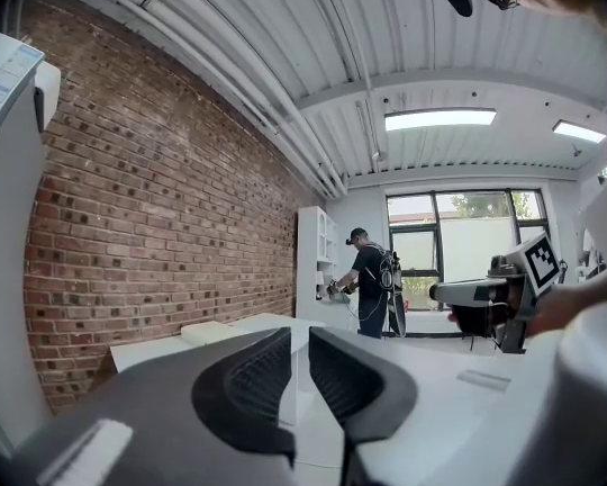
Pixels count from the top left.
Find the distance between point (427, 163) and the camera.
About 260.0 cm.
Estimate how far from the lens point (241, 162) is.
About 137.9 cm.
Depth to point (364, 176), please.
About 321.9 cm.
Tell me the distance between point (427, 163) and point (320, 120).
About 221.4 cm.
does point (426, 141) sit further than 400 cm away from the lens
No.
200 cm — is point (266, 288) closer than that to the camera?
Yes.
